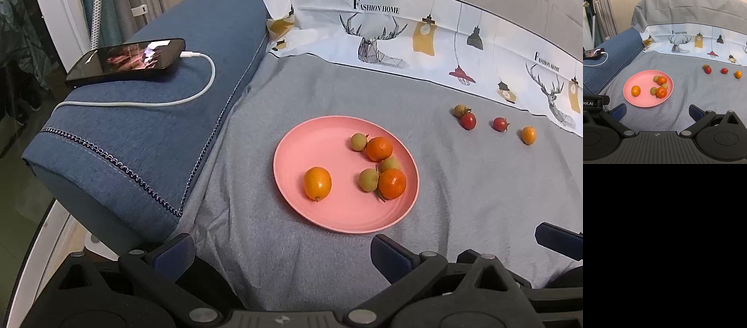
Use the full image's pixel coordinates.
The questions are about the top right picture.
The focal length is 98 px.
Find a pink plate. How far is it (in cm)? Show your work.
Location: (632, 98)
Opposite edges: (623, 88), (673, 88)
Apparent size = 673 - 623 = 50 px
True size ≈ 19.5 cm
Depth = focal length · true size / apparent size = 98 · 19.5 / 50 = 38.2 cm
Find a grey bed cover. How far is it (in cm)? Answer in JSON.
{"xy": [684, 111], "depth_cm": 29.3}
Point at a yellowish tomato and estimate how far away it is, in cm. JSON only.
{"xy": [705, 66], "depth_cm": 43.0}
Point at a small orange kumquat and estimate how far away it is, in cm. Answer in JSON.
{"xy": [738, 74], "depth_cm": 35.5}
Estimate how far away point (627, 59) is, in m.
0.533
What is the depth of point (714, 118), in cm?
7.6
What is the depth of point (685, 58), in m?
0.532
